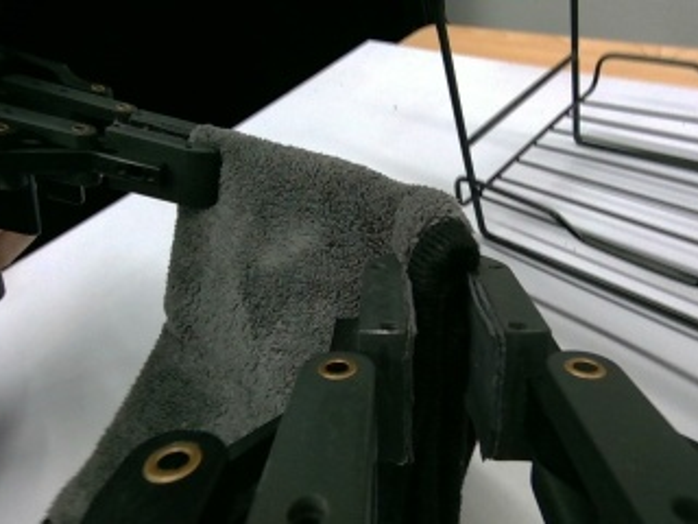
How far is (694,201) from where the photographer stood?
246 mm

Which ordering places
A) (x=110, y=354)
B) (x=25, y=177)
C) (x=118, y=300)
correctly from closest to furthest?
(x=25, y=177), (x=110, y=354), (x=118, y=300)

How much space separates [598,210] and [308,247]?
0.631ft

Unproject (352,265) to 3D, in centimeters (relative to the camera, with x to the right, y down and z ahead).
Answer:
(0.1, 0.1, 14.6)

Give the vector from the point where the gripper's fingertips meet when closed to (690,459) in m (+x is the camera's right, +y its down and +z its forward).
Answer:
(0.016, 0.014, -0.065)

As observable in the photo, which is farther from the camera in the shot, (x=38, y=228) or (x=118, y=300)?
(x=118, y=300)

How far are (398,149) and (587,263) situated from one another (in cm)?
18.8

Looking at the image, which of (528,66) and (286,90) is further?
(286,90)

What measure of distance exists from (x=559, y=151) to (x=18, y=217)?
11.87 inches

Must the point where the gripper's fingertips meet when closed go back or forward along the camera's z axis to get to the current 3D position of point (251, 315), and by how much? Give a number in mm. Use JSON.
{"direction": "forward", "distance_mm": 65}

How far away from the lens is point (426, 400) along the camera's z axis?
0.290 ft

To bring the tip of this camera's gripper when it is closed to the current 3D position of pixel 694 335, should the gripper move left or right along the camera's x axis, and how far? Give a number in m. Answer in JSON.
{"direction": "right", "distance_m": 0.135}

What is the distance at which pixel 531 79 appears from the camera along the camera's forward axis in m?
0.389

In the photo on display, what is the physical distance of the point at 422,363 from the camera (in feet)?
0.288

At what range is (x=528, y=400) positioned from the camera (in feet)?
0.233

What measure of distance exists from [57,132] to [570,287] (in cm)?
23.1

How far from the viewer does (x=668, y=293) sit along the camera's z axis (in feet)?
0.703

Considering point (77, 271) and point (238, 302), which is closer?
point (238, 302)

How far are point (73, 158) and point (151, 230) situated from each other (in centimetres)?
25.3

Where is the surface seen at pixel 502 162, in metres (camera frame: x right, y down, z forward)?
(0.108, -0.070, 0.325)

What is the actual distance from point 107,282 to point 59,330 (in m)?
0.046

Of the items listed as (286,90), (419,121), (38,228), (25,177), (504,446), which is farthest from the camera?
(286,90)

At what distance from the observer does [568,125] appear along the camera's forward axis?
330mm

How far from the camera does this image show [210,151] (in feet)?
0.582

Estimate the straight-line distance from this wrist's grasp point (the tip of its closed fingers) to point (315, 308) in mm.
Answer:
57

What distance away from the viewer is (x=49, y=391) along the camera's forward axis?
0.314m

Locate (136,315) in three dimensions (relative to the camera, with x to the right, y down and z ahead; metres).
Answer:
(-0.145, 0.037, 0.339)
